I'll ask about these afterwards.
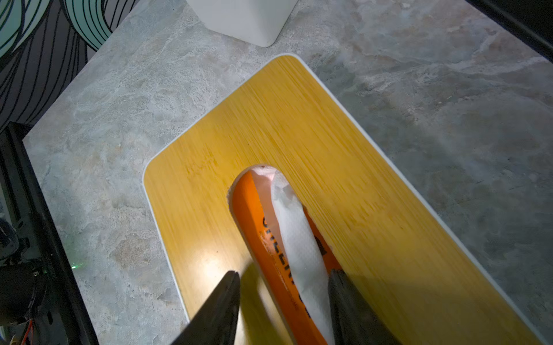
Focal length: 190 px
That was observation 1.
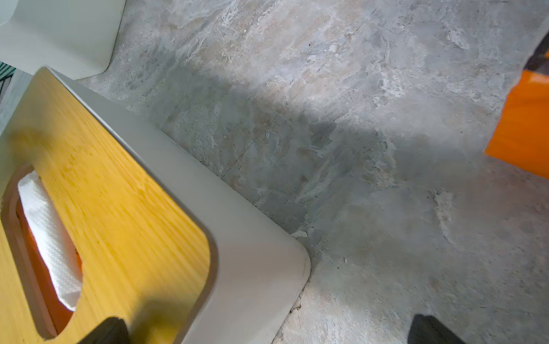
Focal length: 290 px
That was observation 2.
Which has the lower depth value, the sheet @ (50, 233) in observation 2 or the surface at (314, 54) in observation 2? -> sheet @ (50, 233) in observation 2
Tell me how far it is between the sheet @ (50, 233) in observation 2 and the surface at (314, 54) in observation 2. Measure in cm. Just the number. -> 18.1
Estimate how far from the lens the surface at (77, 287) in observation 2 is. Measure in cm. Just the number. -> 12.4
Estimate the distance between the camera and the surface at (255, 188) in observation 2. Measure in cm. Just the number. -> 19.9
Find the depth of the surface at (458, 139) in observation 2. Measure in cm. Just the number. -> 15.1
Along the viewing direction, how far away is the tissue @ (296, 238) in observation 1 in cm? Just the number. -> 9.2
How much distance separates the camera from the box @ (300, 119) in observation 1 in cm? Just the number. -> 11.2
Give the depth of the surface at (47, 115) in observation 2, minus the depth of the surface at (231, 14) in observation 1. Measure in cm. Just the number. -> -4.0
